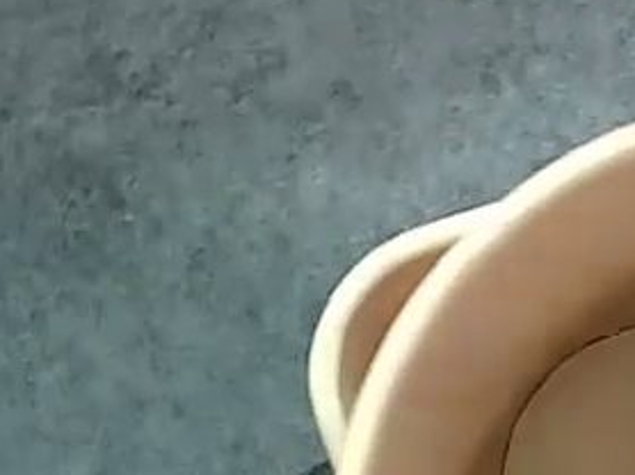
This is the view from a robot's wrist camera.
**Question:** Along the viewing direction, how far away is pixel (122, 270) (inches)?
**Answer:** 11.5 in.

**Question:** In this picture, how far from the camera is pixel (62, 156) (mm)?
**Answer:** 307 mm.

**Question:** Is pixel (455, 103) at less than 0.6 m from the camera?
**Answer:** Yes.

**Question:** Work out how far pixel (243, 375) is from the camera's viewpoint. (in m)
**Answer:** 0.278 m.

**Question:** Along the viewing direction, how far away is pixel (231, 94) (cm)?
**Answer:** 30.6 cm.

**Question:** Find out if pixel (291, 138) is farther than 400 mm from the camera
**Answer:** No.

